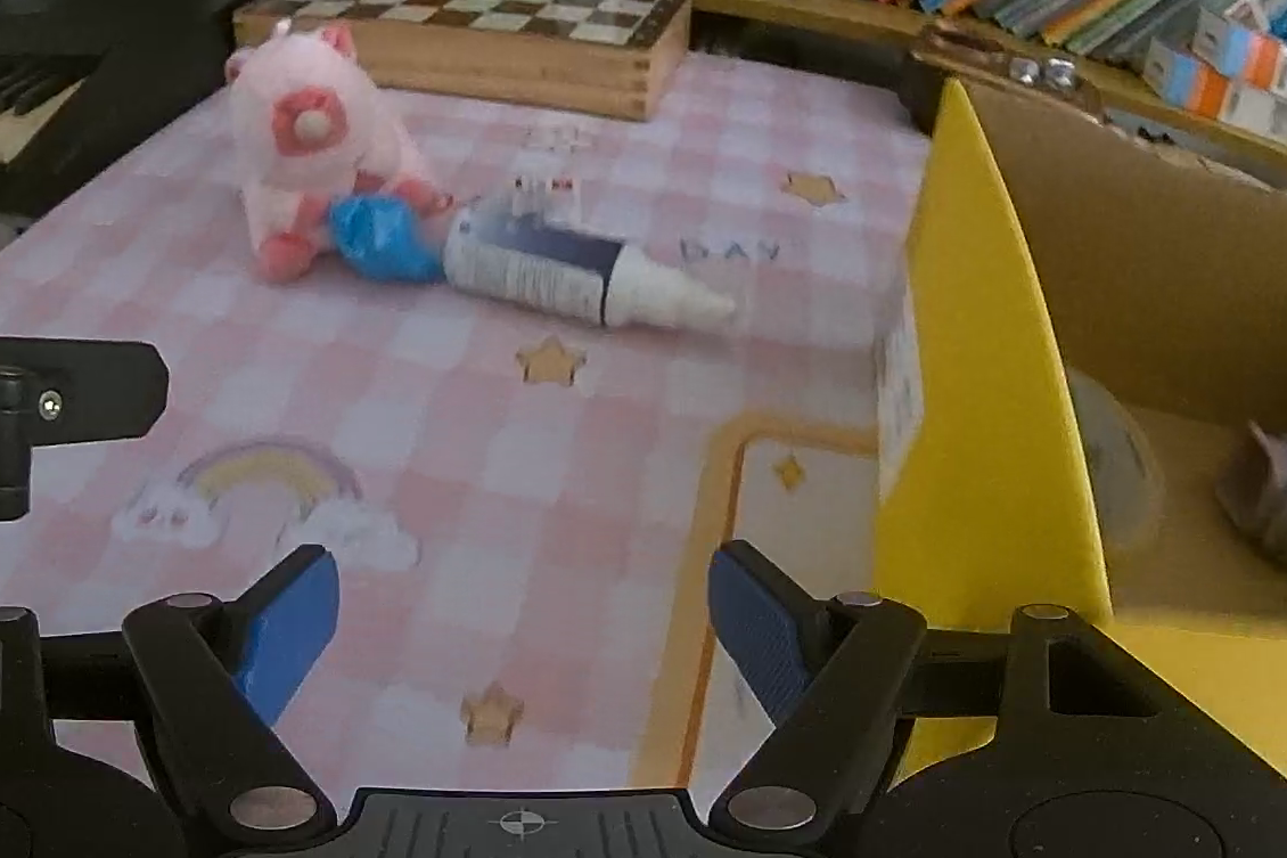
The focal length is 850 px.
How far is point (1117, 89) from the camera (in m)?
0.50
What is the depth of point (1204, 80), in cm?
46.8
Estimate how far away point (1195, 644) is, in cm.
9.3
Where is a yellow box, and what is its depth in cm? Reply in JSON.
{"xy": [1221, 304], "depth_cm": 25.2}
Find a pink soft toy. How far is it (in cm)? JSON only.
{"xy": [317, 135], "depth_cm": 30.5}
